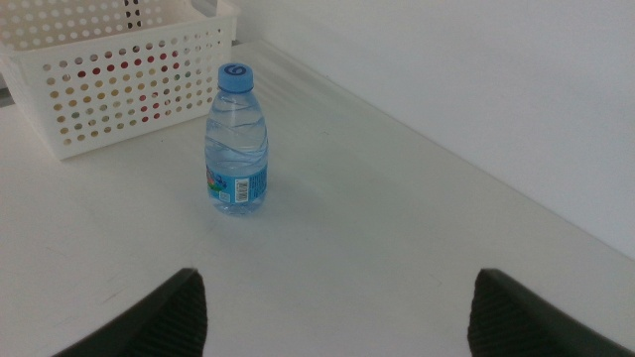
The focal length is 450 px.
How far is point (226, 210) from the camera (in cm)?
48.7
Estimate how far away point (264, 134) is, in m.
0.449
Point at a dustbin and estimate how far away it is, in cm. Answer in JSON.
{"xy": [118, 68], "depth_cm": 49.9}
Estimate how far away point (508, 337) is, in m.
0.097
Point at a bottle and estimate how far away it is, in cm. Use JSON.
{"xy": [236, 139], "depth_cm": 42.8}
